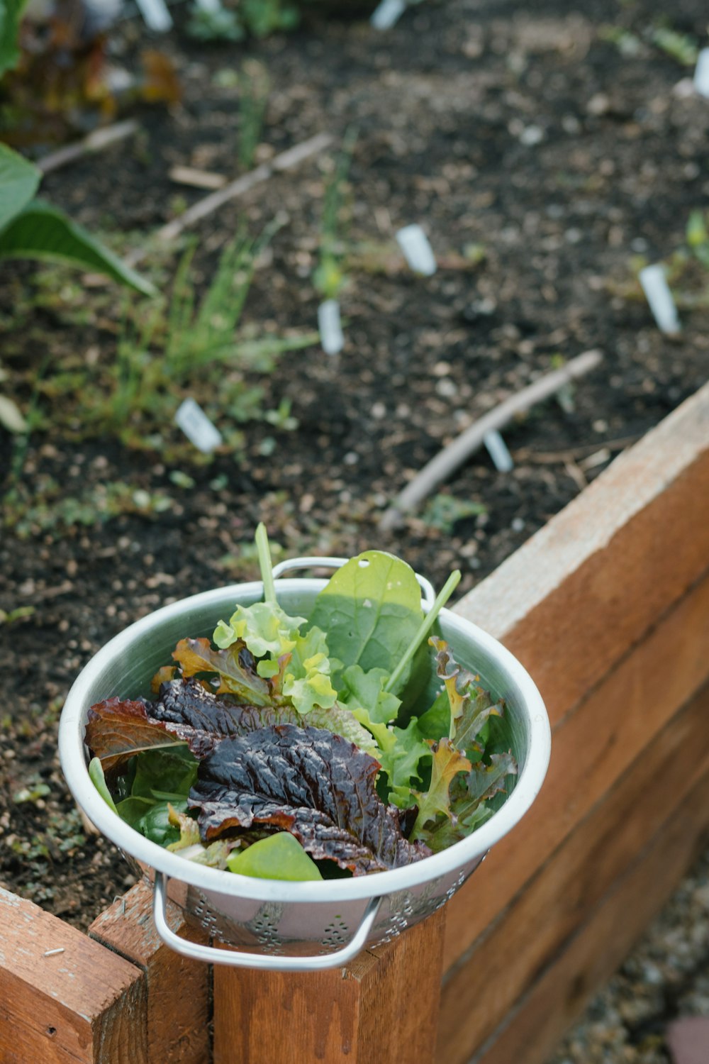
**Question:** Find the distance between the colander wire handle at (x=257, y=959) and the camera. Give it in inches. No need to be exact.
**Answer:** About 29 in.

**Question:** The salad greens is how far from the camera (inches)? No need to be exact.
**Answer:** About 32 in.

**Question:** Find the depth of the metal colander. Give it in inches. No need to be exact.
**Answer:** About 29 in.

